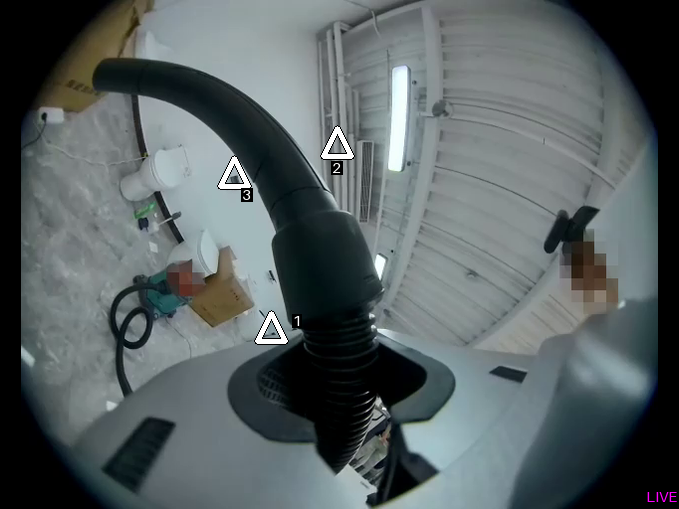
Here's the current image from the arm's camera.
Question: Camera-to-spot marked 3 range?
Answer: 1.58 meters

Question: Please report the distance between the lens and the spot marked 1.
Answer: 3.44 meters

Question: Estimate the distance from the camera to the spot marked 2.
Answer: 1.88 meters

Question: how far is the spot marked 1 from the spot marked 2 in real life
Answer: 4.15 meters

